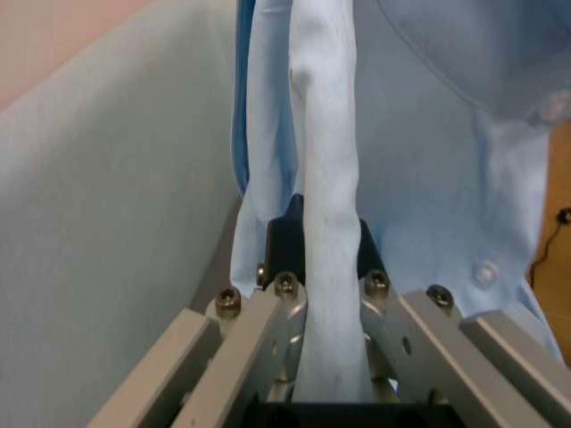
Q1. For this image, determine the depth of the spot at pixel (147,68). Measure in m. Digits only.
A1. 0.515

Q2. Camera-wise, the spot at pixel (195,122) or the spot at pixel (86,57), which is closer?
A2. spot at pixel (86,57)

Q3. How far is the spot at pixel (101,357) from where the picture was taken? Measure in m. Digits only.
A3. 0.429

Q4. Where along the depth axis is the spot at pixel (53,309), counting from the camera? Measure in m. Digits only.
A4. 0.370

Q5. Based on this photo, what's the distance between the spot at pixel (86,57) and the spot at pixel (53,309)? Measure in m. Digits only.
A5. 0.287

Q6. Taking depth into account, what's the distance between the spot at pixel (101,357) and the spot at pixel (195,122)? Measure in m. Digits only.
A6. 0.374

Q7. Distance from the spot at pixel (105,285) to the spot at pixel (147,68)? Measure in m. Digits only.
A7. 0.291

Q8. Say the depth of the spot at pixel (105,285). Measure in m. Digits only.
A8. 0.435

